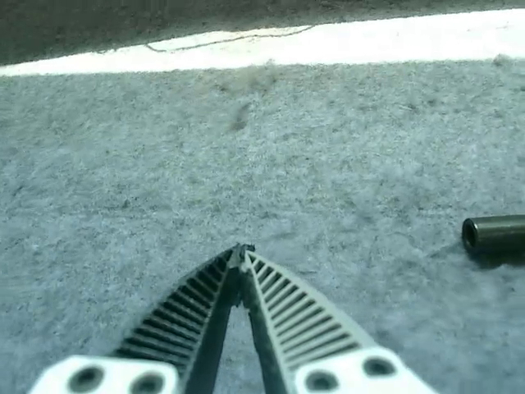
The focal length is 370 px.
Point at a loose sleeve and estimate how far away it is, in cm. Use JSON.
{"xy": [494, 234], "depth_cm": 17.7}
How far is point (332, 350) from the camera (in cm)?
8.3
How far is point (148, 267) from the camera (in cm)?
21.6
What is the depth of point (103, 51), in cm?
35.8
